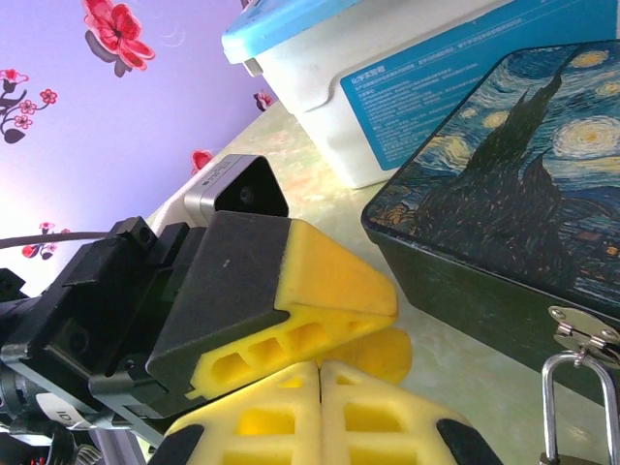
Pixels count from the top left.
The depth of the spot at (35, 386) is 13.3 cm.
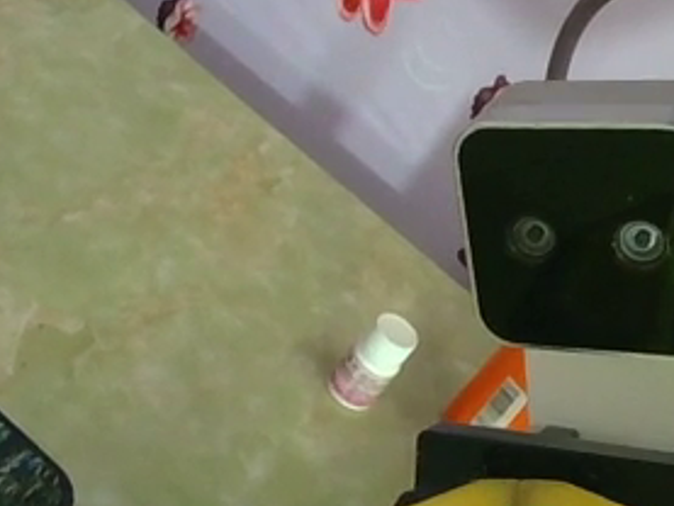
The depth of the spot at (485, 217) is 15.9 cm.
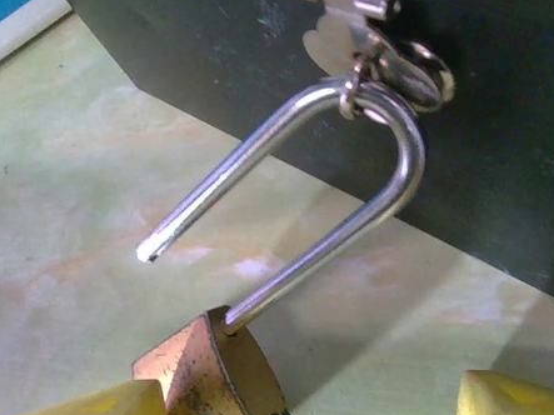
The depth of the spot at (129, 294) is 13.4 cm.
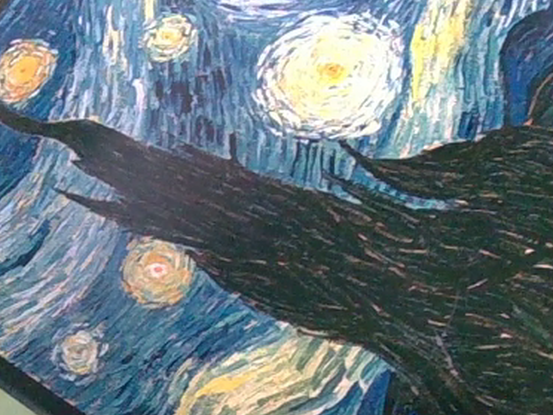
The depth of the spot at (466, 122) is 12.1 cm.
